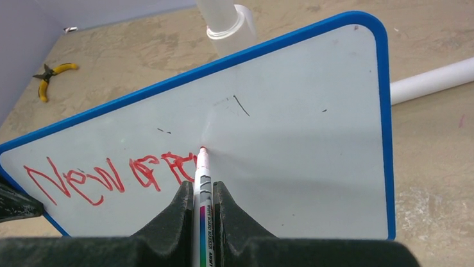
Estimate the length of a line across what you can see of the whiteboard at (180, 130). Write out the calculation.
Physical size ≈ 26.3 cm
Edges: (26, 135), (390, 124)
Apparent size = √((390 - 26)² + (135 - 124)²) = 364 px
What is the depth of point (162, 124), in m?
0.197
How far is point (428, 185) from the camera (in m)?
0.279
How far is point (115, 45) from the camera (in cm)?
64.8
